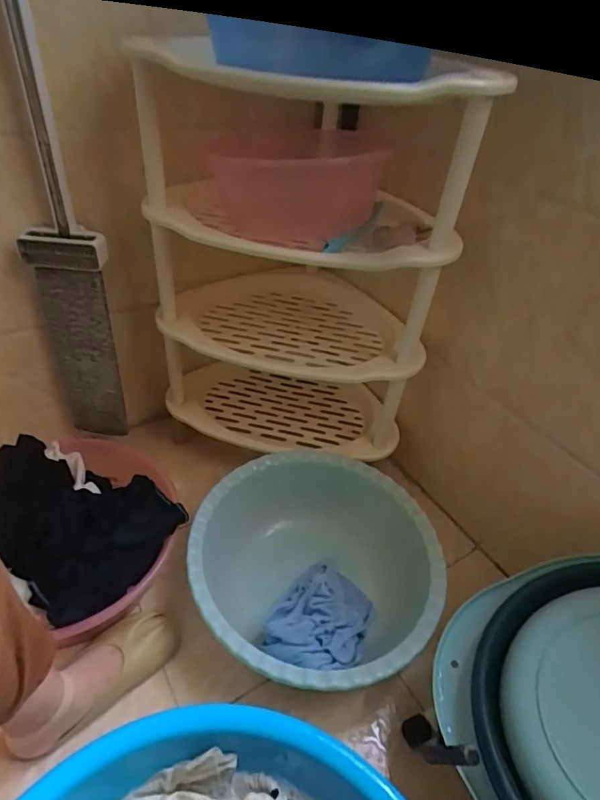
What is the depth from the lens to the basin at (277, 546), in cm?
75.8
